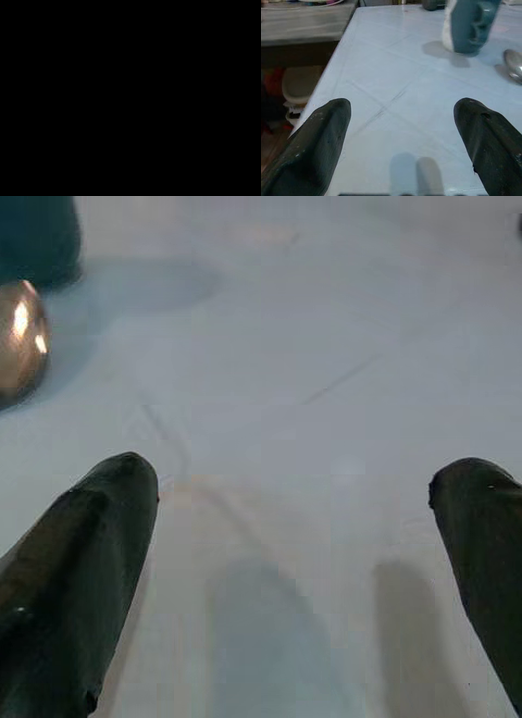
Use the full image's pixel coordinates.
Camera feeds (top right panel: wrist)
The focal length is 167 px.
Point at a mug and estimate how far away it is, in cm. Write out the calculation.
Pixel: (471, 24)
Opposite edges: (444, 22), (490, 27)
Size in the image = √((490 − 444)² + (27 − 22)²) = 46 px
Physical size ≈ 6.6 cm
Depth = focal length × physical size / size in the image = 167 × 6.6 / 46 = 24.0 cm
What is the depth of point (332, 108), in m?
0.080
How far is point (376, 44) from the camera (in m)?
0.340
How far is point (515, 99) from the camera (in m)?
0.191
